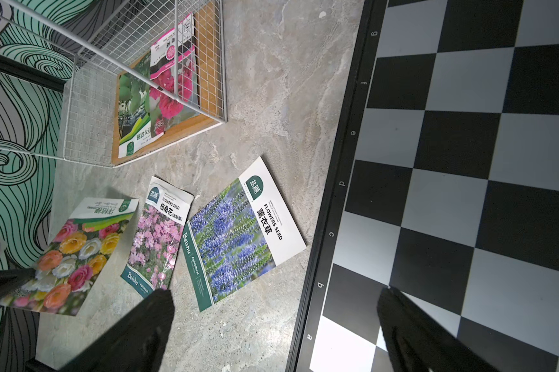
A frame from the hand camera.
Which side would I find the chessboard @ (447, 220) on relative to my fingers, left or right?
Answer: right
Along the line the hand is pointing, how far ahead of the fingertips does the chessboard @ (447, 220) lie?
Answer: about 5.4 cm
